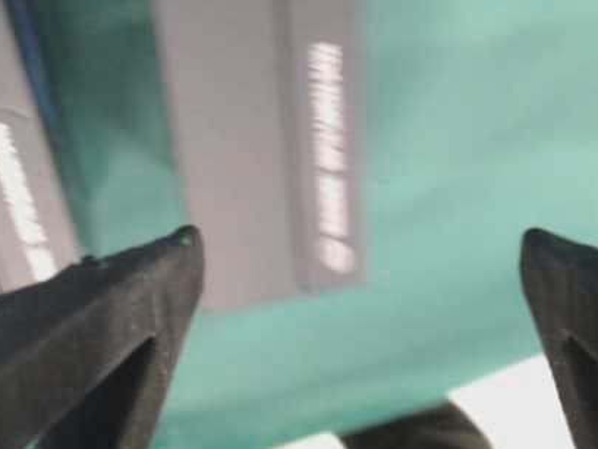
How much more distant from the viewpoint is the spot at pixel (x=145, y=222) than the spot at pixel (x=189, y=6)?
(A) 20.5 cm (B) 7.3 cm (C) 12.3 cm (D) 34.4 cm
-> C
For this photo, is the spot at pixel (x=559, y=267) or the box at pixel (x=264, y=91) closer to the camera?
(A) the spot at pixel (x=559, y=267) (B) the box at pixel (x=264, y=91)
-> A
Measure the spot at pixel (x=145, y=222) to the box at pixel (x=264, y=91), straight line.
(A) 22.3 cm (B) 12.1 cm
-> B
Of the spot at pixel (x=572, y=107) and the spot at pixel (x=214, y=148), which is a longer way from the camera?
(A) the spot at pixel (x=572, y=107) (B) the spot at pixel (x=214, y=148)
-> A
Estimate the camera's range to the spot at pixel (x=578, y=109).
(A) 37.7 cm (B) 24.6 cm
-> A
I want to know how far the spot at pixel (x=324, y=6) is from the camera.
(A) 23.9 cm (B) 51.7 cm
-> A
